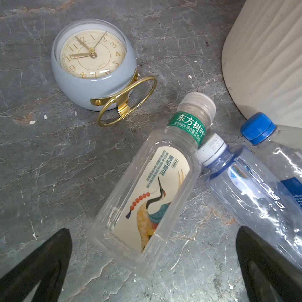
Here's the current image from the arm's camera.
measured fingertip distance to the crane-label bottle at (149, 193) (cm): 4.0
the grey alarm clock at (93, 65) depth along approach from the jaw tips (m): 0.118
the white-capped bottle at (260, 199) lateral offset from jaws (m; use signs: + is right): 0.097
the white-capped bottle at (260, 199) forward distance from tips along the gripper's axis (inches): 2.1
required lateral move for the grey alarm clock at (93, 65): left
